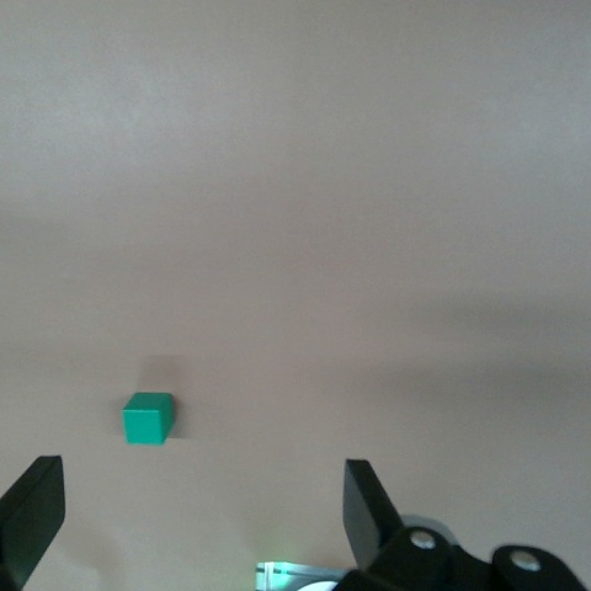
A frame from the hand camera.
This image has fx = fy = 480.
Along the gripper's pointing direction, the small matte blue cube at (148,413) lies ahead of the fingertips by 40.9 cm.
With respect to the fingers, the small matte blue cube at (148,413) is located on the left.
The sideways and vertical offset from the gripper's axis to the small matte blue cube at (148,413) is 9.9 cm to the left and 13.0 cm down.
